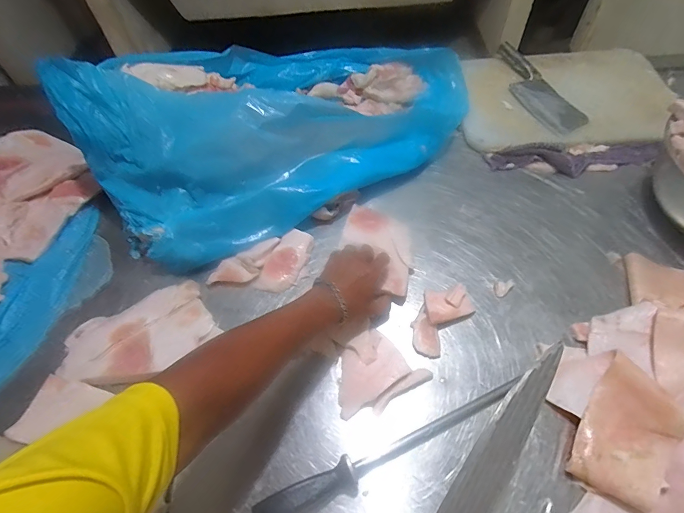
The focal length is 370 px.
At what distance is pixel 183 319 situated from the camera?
1.824ft

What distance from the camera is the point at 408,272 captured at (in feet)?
1.93

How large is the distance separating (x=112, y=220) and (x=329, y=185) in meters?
0.42

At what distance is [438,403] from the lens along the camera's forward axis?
507 mm

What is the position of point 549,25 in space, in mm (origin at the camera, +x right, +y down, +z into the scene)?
(1161, -1292, 2090)

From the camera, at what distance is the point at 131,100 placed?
0.60 m

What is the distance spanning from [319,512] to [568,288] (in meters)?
0.48

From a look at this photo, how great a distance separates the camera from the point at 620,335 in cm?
50.7

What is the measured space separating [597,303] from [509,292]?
0.423 ft

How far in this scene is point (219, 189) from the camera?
1.998 ft

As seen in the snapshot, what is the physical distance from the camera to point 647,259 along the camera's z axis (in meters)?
0.59

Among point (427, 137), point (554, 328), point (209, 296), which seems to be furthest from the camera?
point (427, 137)

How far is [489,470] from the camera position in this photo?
0.35m

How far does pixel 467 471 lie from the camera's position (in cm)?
34.9

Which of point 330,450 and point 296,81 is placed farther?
point 296,81

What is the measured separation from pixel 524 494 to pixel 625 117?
0.73 meters

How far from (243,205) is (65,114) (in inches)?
12.03

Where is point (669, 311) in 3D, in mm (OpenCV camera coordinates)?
(429, 72, 488)

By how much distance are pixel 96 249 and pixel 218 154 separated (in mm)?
322

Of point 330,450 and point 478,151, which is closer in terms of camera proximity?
point 330,450

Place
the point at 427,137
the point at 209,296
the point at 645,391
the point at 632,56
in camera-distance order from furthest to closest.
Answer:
the point at 632,56
the point at 427,137
the point at 209,296
the point at 645,391

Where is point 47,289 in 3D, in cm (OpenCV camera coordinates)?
(-56.2, 6.3, 71.1)

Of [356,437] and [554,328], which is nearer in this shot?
[356,437]
